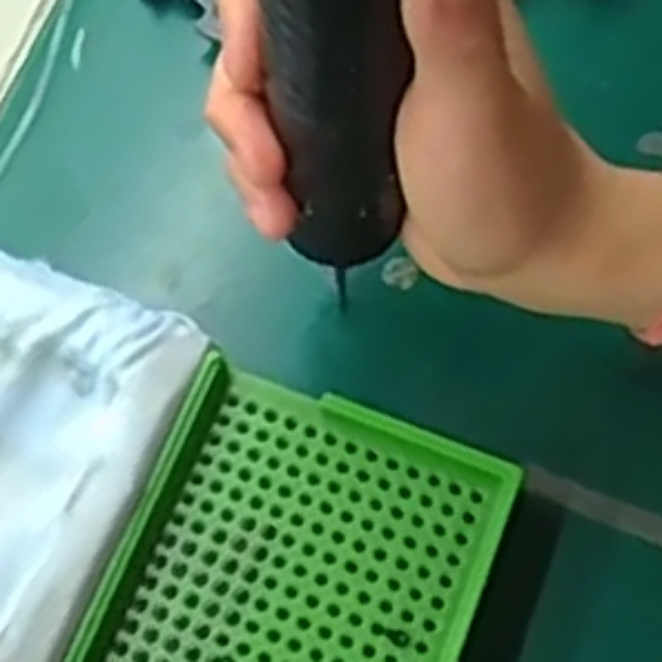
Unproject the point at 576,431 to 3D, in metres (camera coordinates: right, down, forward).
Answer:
(0.068, 0.027, 0.376)

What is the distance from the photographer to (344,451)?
1.201 feet

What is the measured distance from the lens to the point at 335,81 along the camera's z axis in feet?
0.934

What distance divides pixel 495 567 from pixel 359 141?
0.124 metres

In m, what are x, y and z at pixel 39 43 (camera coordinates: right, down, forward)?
(-0.098, -0.096, 0.433)

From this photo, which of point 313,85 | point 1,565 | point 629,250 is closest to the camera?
point 313,85

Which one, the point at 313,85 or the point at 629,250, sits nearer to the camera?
the point at 313,85

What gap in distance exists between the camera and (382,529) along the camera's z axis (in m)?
0.359

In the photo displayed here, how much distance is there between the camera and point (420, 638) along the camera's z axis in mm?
348

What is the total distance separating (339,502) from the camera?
36.2 centimetres

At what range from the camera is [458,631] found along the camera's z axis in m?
0.349

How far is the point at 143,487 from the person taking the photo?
34.8cm

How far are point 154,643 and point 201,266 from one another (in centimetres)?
11.4

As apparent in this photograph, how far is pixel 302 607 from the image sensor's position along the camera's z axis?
0.353 m

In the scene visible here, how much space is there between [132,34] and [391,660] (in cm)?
21.8

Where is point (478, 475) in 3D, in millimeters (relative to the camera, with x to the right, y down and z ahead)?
(39, 38, 358)

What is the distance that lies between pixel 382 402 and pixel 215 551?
0.215ft

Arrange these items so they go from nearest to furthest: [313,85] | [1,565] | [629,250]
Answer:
[313,85], [629,250], [1,565]

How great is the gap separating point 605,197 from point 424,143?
0.057 meters

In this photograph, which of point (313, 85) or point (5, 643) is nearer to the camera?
point (313, 85)

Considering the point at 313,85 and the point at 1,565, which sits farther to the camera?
the point at 1,565

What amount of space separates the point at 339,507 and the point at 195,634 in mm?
50

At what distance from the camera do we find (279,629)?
351 mm
